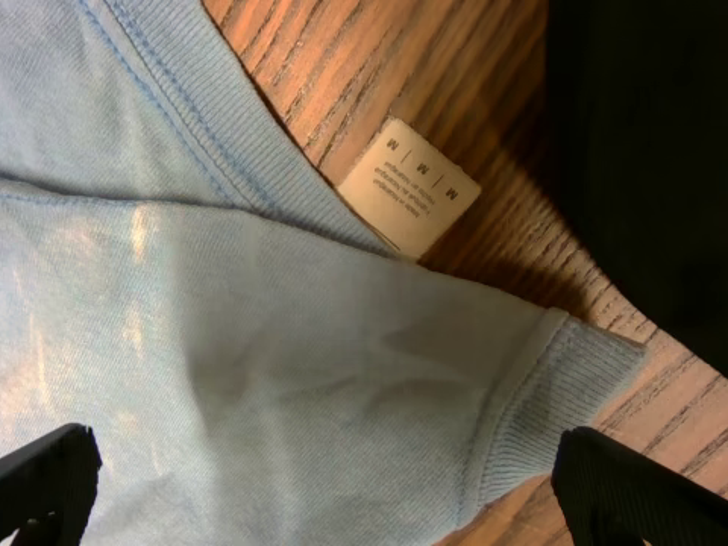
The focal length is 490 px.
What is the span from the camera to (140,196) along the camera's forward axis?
0.396 feet

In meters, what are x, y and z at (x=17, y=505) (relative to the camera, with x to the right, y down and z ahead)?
(-0.051, 0.034, 0.068)

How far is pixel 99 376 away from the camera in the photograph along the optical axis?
139 mm

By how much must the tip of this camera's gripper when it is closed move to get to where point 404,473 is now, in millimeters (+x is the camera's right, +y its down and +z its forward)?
(19, 22, 45)

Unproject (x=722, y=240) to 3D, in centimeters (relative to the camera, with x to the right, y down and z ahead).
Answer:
(7.5, -0.7, 10.8)

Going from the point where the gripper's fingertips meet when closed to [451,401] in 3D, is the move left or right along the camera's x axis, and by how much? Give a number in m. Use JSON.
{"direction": "right", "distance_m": 0.029}

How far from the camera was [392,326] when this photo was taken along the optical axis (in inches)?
4.93

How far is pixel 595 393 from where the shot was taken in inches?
4.76

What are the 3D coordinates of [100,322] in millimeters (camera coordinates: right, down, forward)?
(-74, 14, 133)

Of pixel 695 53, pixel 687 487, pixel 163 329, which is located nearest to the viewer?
pixel 687 487

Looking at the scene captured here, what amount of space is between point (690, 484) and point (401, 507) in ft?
0.287

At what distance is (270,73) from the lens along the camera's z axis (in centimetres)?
11.0

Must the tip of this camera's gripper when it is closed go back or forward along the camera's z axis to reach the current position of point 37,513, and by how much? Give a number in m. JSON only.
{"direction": "back", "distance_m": 0.022}

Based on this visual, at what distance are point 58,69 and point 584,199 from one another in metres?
0.125

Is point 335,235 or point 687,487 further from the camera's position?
point 335,235

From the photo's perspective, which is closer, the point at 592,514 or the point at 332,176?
the point at 592,514

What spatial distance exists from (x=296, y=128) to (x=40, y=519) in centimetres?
9.0

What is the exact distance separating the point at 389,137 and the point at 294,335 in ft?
0.182

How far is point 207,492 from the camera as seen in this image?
14.8 cm

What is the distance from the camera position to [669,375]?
0.404 ft

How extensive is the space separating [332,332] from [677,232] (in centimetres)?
8.0

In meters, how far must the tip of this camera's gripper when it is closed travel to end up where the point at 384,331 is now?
0.039

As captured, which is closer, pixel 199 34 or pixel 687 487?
pixel 687 487

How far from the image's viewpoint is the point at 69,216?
124 millimetres

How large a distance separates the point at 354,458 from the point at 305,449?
1.4cm

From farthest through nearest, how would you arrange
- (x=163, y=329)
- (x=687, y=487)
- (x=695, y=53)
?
(x=163, y=329) → (x=695, y=53) → (x=687, y=487)

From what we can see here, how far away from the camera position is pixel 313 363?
0.131m
